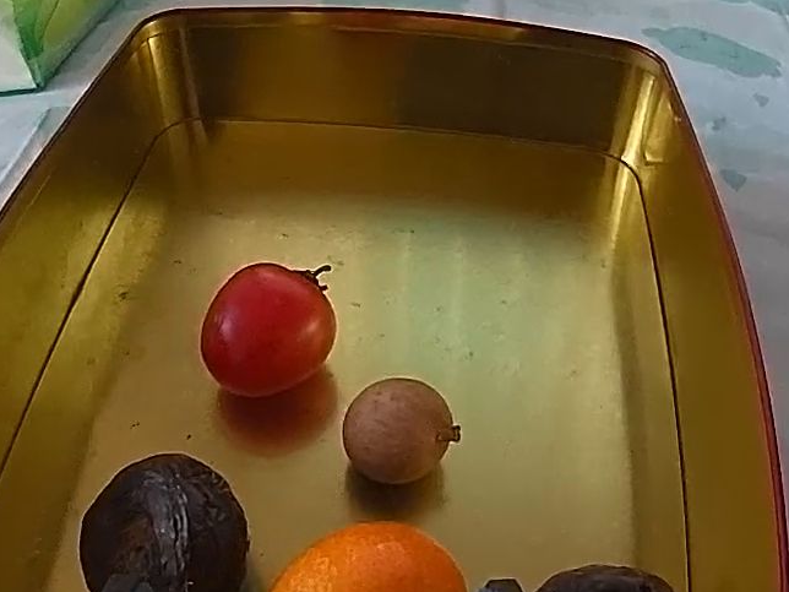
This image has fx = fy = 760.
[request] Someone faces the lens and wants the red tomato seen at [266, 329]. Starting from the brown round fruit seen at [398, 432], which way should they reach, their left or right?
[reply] right
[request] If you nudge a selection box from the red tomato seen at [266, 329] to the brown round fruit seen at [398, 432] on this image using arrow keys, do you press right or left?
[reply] right
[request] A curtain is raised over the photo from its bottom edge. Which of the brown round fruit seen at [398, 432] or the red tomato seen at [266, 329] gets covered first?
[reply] the brown round fruit
